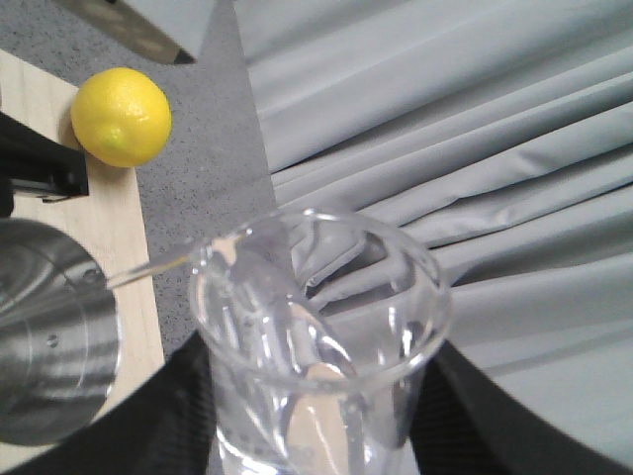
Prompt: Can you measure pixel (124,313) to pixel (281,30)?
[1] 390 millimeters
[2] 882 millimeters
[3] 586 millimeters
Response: 3

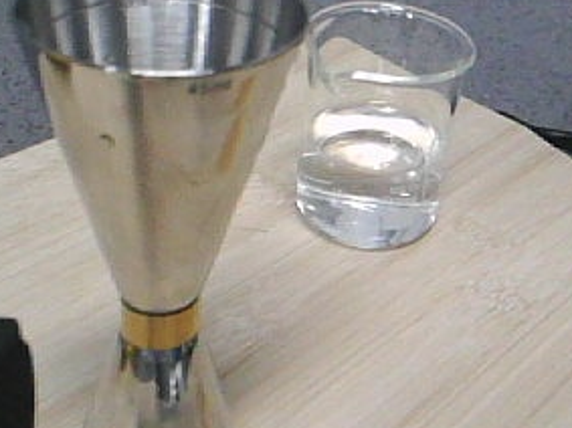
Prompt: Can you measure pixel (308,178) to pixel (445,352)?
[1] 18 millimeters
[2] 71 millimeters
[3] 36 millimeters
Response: 2

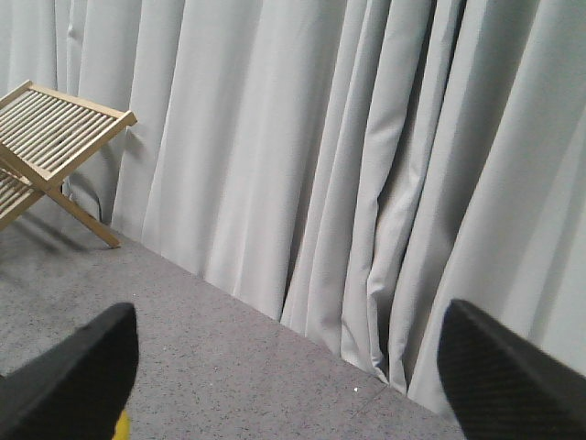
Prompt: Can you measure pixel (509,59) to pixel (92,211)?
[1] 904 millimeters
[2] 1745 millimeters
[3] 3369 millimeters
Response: 1

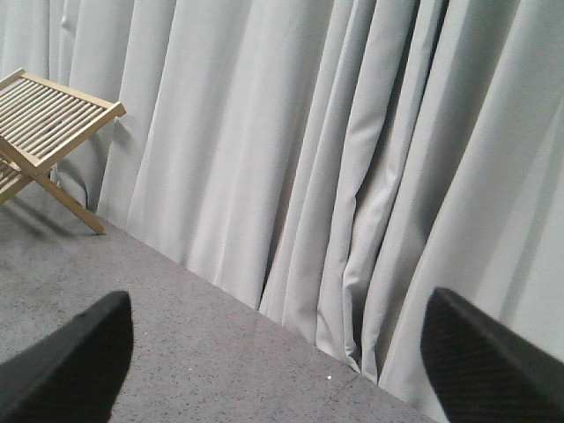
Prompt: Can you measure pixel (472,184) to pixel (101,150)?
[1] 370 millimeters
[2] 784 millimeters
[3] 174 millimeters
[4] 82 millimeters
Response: 2

